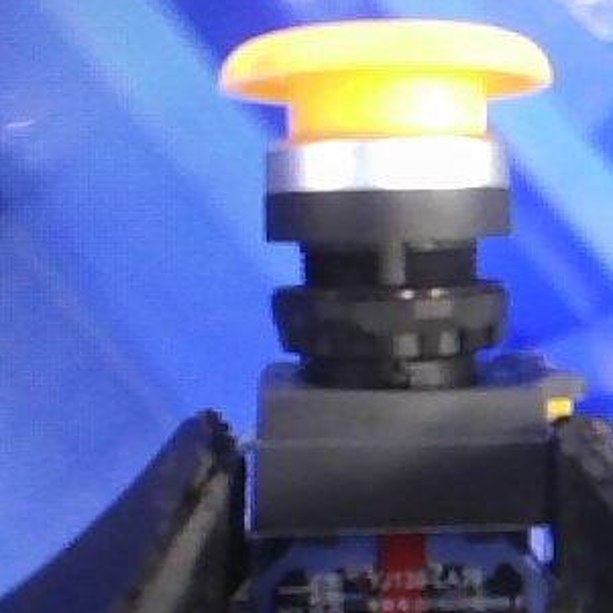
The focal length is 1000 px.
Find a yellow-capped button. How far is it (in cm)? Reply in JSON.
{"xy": [355, 80], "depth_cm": 10.4}
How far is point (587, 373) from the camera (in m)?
0.225
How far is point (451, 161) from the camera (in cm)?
10.4
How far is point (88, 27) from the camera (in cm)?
17.3
